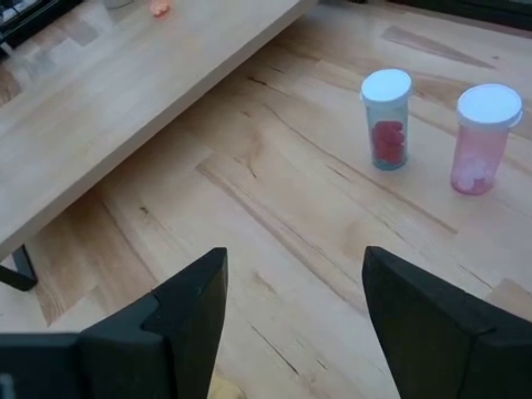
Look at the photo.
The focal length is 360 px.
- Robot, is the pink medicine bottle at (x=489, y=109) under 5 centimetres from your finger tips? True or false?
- False.
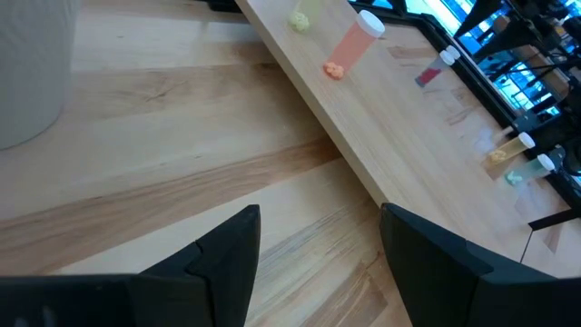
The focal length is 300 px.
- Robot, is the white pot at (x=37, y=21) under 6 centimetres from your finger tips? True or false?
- False.
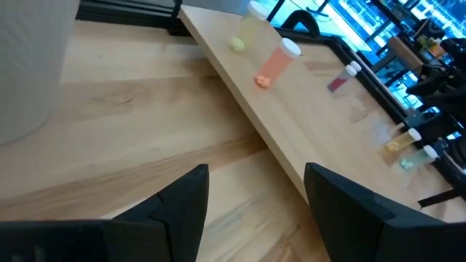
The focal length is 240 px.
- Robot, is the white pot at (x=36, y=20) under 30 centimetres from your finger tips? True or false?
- True.
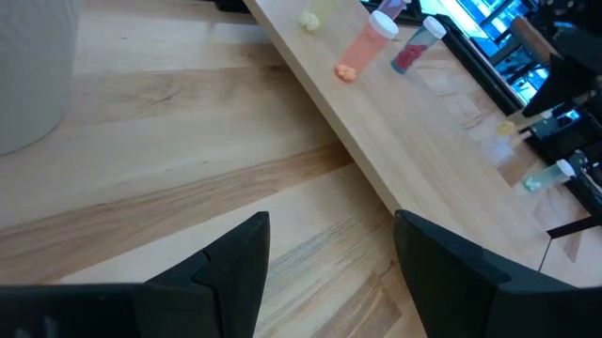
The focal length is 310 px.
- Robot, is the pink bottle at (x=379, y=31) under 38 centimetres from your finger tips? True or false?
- True.
